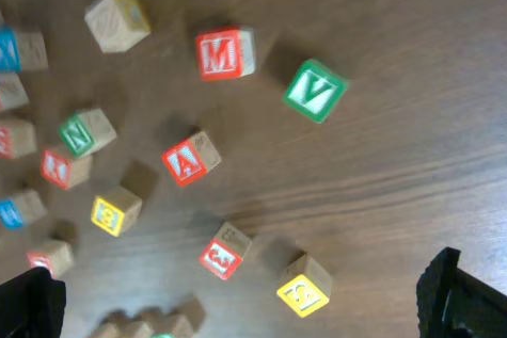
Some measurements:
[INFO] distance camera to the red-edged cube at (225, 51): 23.0cm
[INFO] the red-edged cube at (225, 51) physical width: 4.0cm
